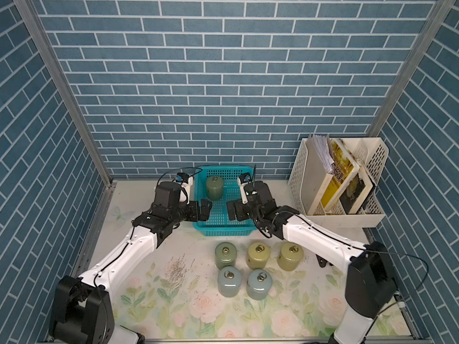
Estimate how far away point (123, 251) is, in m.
0.513
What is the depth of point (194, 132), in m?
1.068
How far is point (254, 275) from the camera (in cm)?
84.1
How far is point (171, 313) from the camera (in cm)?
84.1
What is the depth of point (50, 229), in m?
0.849
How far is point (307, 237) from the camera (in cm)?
57.0
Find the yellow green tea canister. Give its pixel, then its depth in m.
(225, 253), 0.879 m
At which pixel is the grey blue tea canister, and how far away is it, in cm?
(230, 277), 82.2 cm
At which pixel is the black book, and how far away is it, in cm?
(354, 194), 100.3 cm
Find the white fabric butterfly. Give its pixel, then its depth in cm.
(116, 211), 112.1 cm
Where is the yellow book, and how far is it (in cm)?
(345, 166), 94.5 cm
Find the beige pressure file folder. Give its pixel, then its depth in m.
(317, 177), 0.844 m
